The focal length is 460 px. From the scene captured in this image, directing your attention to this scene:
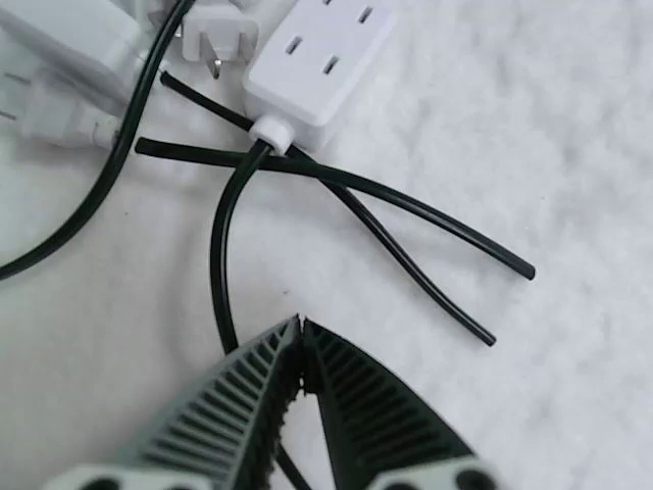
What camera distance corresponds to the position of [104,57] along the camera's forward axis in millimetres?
127

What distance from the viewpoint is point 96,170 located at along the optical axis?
0.153 metres

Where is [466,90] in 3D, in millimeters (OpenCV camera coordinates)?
(47, -52, 155)

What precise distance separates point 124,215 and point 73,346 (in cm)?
4.3

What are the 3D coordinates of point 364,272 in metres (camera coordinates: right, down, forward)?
(0.012, 0.008, 0.145)

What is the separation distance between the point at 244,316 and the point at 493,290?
0.253 ft

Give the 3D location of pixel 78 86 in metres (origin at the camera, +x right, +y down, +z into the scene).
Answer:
(-0.078, -0.050, 0.145)

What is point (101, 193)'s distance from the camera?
14.4 centimetres

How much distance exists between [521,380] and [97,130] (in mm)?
153

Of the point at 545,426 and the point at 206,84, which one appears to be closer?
the point at 545,426

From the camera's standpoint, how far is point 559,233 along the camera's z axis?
0.476ft

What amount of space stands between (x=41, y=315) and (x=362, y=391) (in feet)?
0.352

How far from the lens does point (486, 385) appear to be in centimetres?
13.7

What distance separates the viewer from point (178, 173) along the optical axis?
0.152 metres

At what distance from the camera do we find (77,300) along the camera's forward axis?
14.5 centimetres

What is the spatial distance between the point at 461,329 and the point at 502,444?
0.034 meters

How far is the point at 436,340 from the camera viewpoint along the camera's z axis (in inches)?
5.51

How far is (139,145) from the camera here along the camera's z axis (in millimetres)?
141

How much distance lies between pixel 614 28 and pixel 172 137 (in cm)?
15.5
